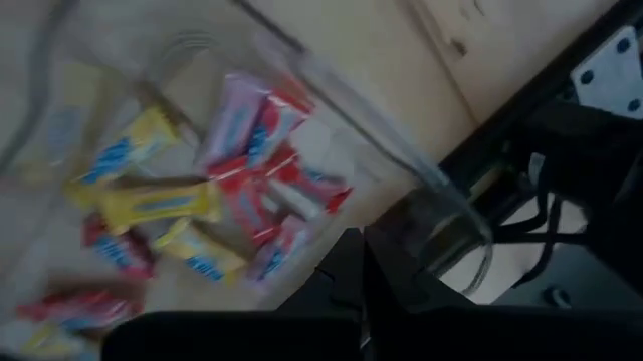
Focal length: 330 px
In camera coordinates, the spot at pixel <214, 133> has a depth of 187 millimetres.
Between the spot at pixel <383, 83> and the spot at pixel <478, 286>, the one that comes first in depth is the spot at pixel <383, 83>.
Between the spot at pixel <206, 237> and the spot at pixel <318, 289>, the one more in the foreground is the spot at pixel <318, 289>.
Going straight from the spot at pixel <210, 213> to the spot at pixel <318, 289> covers 155 millimetres.
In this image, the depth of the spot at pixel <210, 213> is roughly 203 millimetres.
